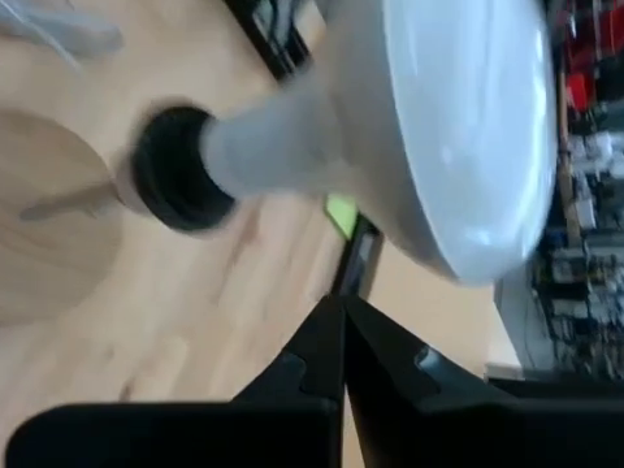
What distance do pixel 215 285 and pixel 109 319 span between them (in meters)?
0.112

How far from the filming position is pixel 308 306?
21.35 inches

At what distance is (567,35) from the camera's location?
3.016 meters

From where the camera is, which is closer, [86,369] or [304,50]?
[86,369]

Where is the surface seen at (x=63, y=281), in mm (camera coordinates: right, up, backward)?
(-175, -33, -285)

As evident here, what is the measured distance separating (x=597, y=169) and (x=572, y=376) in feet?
6.585

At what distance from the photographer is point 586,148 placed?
8.713ft

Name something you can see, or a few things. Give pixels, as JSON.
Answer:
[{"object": "globe", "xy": [451, 130]}]

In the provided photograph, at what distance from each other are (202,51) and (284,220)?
0.211 m

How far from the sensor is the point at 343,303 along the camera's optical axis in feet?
0.320

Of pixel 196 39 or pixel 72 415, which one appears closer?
pixel 72 415

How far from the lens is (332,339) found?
0.075m

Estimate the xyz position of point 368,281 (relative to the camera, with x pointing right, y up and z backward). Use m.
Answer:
(0.088, -0.074, -0.658)

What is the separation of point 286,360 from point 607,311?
5.890 meters

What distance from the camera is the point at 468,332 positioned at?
1058 mm

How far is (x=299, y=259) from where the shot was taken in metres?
0.537

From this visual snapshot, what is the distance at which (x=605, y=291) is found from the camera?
15.828 feet

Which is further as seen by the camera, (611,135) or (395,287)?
(611,135)
